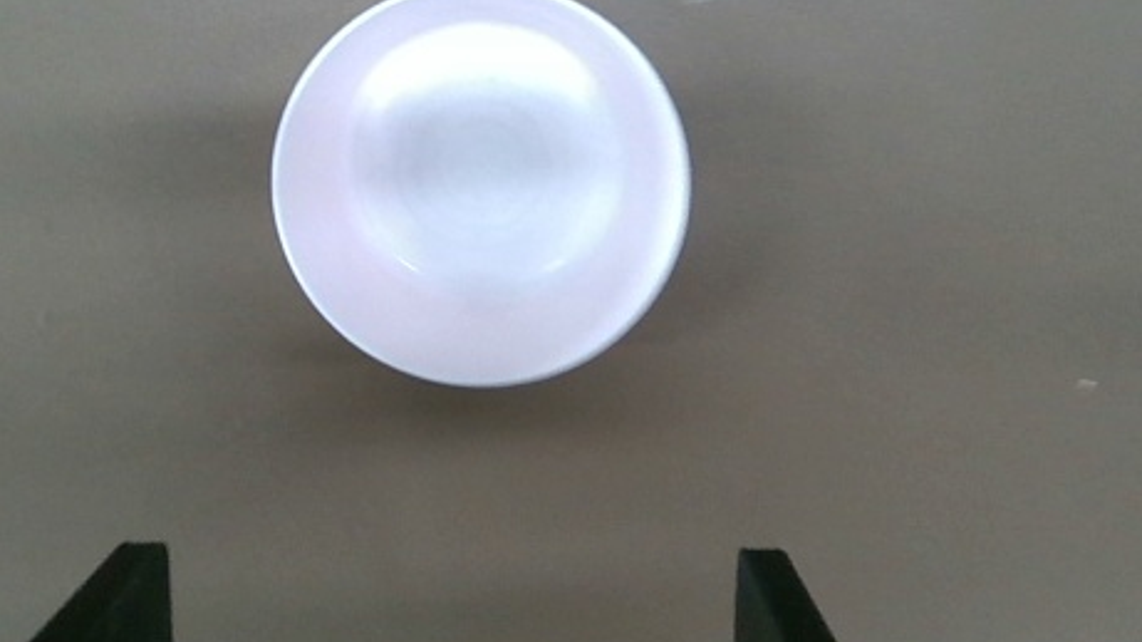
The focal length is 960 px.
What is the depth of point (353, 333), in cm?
30.6
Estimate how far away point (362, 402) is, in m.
0.346
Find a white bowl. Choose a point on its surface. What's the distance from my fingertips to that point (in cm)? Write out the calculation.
Where the fingertips would meet: at (457, 567), depth ≈ 16.4 cm
White bowl: at (486, 174), depth ≈ 32.4 cm
Ahead = object depth - fingertip depth = 32.4 - 16.4 = 16.0 cm
Right of the fingertips ≈ 0.0 cm
Down from the fingertips ≈ -7.2 cm
Distance = sqrt(ahead^2 + right^2 + down^2) = sqrt(16.0^2 + 0.0^2 + (-7.2)^2) = 17.5 cm
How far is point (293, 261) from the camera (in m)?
0.302
